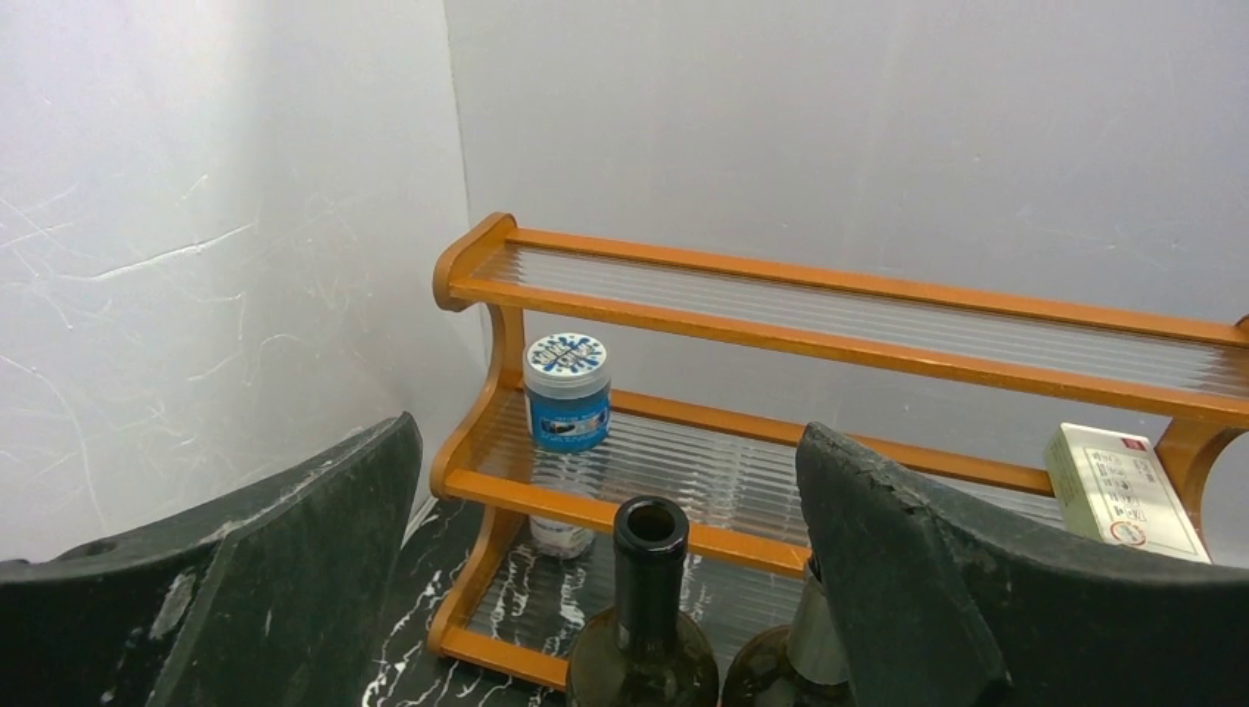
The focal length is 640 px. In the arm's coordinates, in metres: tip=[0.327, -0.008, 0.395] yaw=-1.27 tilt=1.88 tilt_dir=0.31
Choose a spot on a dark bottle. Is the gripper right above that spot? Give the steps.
Dark bottle: at (639, 656)
Spot straight below the gripper: (598, 630)
Offset right in the picture ≈ 0.018 m
Offset up in the picture ≈ 0.047 m, ignoring height (the point only appears below the landing spot because of the viewpoint)
Picture right, in the arm's axes = (cos(yaw), sin(yaw)) = (cos(-1.27), sin(-1.27)) = (0.296, -0.955)
Picture up, in the arm's axes = (-sin(yaw), cos(yaw)) = (0.955, 0.296)
Move = offset right * picture right + offset up * picture up = 0.018 * (0.296, -0.955) + 0.047 * (0.955, 0.296) = (0.050, -0.003) m
New position = tip + move = (0.327, -0.008) + (0.050, -0.003) = (0.377, -0.011) m
Length of the move = sqrt(0.050^2 + (-0.003)^2) = 0.050 m
Lined up (within 0.02 m)? 0.050 >= 0.02, so no
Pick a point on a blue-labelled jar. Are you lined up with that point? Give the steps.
Blue-labelled jar: at (566, 357)
Spot straight below the gripper: (598, 630)
Offset right in the picture ≈ -0.028 m
Offset up in the picture ≈ 0.275 m
Picture right, in the arm's axes = (cos(yaw), sin(yaw)) = (cos(-1.27), sin(-1.27)) = (0.296, -0.955)
Picture up, in the arm's axes = (-sin(yaw), cos(yaw)) = (0.955, 0.296)
Move = offset right * picture right + offset up * picture up = -0.028 * (0.296, -0.955) + 0.275 * (0.955, 0.296) = (0.254, 0.108) m
New position = tip + move = (0.327, -0.008) + (0.254, 0.108) = (0.581, 0.100) m
Length of the move = sqrt(0.254^2 + 0.108^2) = 0.276 m
Lined up (within 0.02 m)? 0.276 >= 0.02, so no
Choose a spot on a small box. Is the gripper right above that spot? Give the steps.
Small box: at (1112, 485)
Spot straight below the gripper: (598, 630)
Offset right in the picture ≈ 0.325 m
Offset up in the picture ≈ 0.181 m
Picture right, in the arm's axes = (cos(yaw), sin(yaw)) = (cos(-1.27), sin(-1.27)) = (0.296, -0.955)
Picture up, in the arm's axes = (-sin(yaw), cos(yaw)) = (0.955, 0.296)
Move = offset right * picture right + offset up * picture up = 0.325 * (0.296, -0.955) + 0.181 * (0.955, 0.296) = (0.269, -0.257) m
New position = tip + move = (0.327, -0.008) + (0.269, -0.257) = (0.596, -0.265) m
Length of the move = sqrt(0.269^2 + (-0.257)^2) = 0.372 m
Lined up (within 0.02 m)? 0.372 >= 0.02, so no
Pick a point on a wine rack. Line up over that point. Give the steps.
Wine rack: at (1155, 364)
Spot straight below the gripper: (598, 630)
Offset right in the picture ≈ 0.306 m
Offset up in the picture ≈ 0.179 m
Picture right, in the arm's axes = (cos(yaw), sin(yaw)) = (cos(-1.27), sin(-1.27)) = (0.296, -0.955)
Picture up, in the arm's axes = (-sin(yaw), cos(yaw)) = (0.955, 0.296)
Move = offset right * picture right + offset up * picture up = 0.306 * (0.296, -0.955) + 0.179 * (0.955, 0.296) = (0.262, -0.239) m
New position = tip + move = (0.327, -0.008) + (0.262, -0.239) = (0.589, -0.247) m
Length of the move = sqrt(0.262^2 + (-0.239)^2) = 0.355 m
Already lined up (within 0.02 m)? 0.355 >= 0.02, so no
